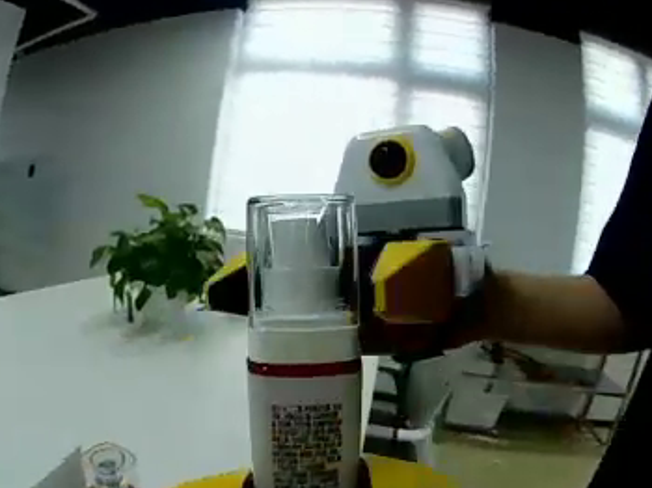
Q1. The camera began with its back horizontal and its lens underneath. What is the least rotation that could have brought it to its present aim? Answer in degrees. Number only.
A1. 86

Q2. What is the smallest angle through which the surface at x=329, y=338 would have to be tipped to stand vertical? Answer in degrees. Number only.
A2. 16

